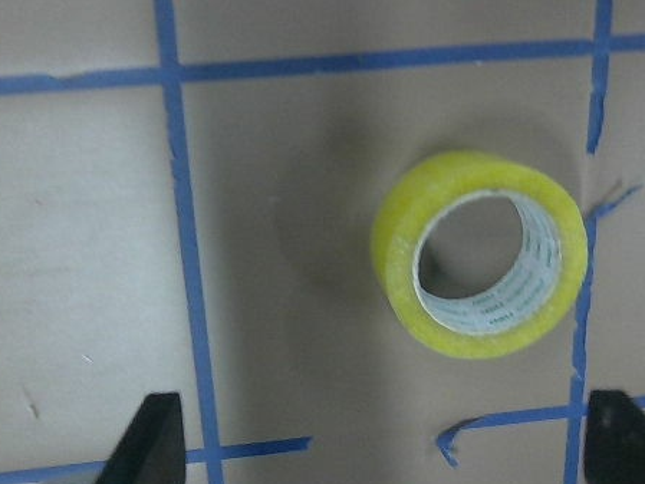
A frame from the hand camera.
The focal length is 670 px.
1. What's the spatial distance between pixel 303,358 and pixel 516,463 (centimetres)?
16.8 cm
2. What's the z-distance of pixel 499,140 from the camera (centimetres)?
39.1 cm
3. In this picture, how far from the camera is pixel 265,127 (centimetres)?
37.5 cm
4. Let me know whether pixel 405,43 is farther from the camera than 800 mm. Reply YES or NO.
NO
